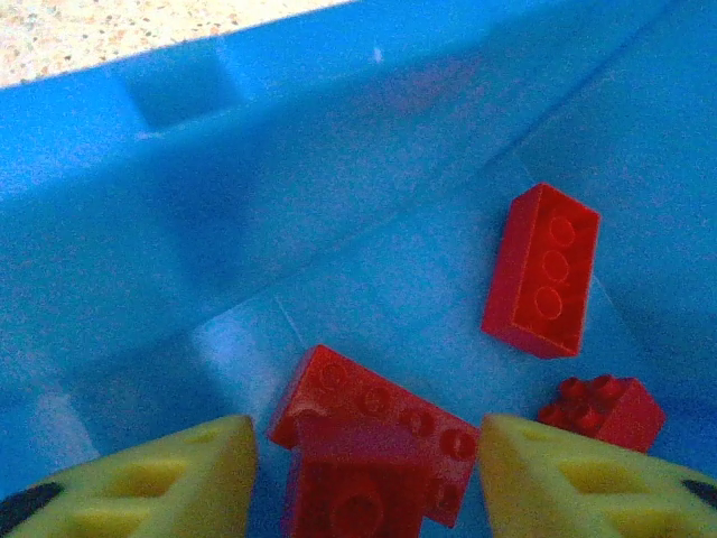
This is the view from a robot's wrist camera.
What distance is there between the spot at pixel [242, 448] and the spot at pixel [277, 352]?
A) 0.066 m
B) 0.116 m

A

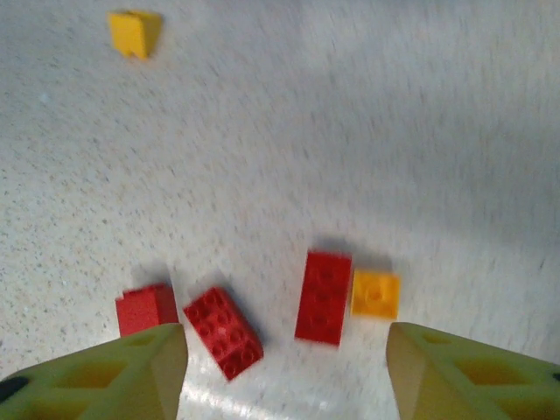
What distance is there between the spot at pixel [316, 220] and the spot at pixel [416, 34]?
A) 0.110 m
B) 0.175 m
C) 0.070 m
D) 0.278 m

B

